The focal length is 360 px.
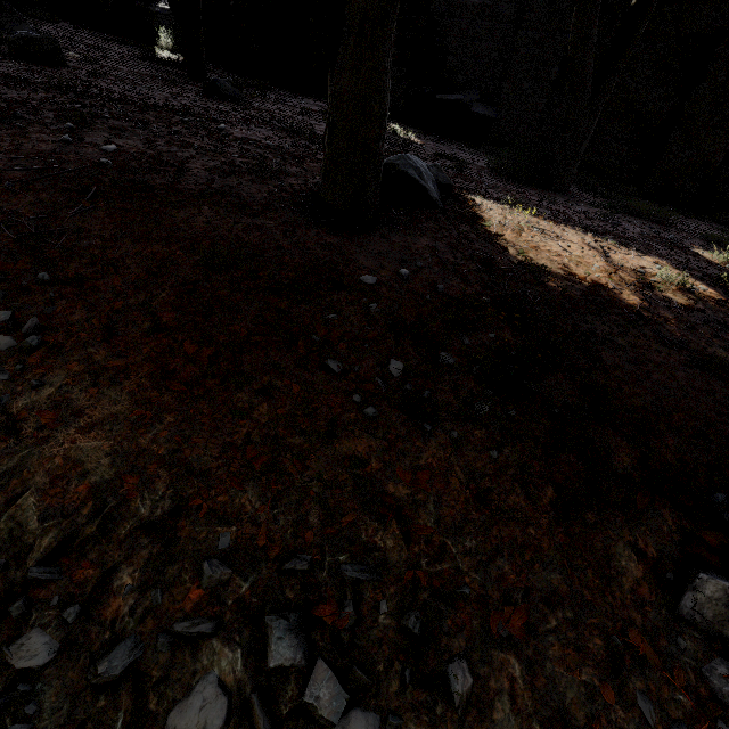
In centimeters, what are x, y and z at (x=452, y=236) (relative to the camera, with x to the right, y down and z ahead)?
(94, -136, 386)

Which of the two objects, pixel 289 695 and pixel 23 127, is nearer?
pixel 289 695

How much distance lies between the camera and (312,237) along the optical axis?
311 centimetres

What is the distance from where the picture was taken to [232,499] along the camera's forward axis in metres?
1.63

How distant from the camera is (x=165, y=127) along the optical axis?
15.3 feet

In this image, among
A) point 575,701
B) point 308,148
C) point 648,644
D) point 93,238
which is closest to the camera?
point 575,701

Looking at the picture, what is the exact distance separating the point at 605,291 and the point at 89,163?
4.95 meters

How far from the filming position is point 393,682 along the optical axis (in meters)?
1.34

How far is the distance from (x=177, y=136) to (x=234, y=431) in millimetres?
4599

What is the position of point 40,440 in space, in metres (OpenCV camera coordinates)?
(-1.49, 0.35, 1.68)

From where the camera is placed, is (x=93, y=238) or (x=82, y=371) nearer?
(x=82, y=371)

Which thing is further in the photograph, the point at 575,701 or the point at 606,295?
the point at 606,295

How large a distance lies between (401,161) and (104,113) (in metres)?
3.80

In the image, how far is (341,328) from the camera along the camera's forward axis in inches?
93.5

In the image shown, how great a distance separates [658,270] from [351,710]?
555 cm

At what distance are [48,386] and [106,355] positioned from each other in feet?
0.94

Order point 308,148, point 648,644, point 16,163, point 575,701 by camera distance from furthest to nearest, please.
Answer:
point 308,148 → point 16,163 → point 648,644 → point 575,701

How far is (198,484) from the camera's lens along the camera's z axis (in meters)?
1.65

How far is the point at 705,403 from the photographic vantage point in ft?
8.15

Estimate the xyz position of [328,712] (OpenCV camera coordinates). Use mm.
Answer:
(-122, 1178, 1234)

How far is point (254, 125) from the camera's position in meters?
6.10

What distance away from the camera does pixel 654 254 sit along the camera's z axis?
522 cm

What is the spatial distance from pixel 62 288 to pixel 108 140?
8.30ft
